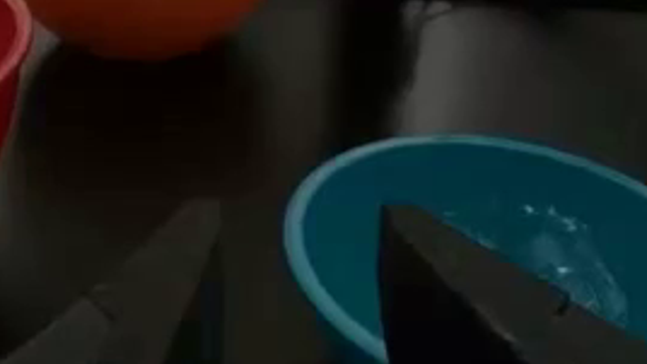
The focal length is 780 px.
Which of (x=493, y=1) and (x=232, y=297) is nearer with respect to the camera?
(x=232, y=297)

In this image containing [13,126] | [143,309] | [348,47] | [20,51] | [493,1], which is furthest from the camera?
[493,1]

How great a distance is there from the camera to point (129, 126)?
447 mm

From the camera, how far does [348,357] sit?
24.1cm

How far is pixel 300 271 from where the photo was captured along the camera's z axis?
25.2 centimetres

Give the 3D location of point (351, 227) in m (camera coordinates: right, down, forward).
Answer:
(0.010, 0.017, 0.313)

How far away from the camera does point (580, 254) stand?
1.035 ft

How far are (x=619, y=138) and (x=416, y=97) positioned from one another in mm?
122

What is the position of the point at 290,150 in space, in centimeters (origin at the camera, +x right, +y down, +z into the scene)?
(-1.9, -1.8, 43.7)

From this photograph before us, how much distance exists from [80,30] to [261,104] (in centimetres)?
12.9

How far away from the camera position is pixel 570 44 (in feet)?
2.028

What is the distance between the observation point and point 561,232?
12.66 inches

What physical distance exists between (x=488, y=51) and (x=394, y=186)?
0.298 m

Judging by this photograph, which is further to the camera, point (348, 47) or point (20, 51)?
point (348, 47)

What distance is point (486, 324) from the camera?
2.95 inches

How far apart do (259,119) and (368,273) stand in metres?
0.175

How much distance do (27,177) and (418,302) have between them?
1.119 ft

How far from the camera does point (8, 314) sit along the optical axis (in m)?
0.305

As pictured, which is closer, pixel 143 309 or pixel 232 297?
pixel 143 309

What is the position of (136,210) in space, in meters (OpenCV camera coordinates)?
(-0.091, 0.014, 0.375)

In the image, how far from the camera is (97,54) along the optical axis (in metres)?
0.518

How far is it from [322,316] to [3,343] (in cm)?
13.3

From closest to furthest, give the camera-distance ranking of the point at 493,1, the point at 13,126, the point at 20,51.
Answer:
the point at 20,51 → the point at 13,126 → the point at 493,1
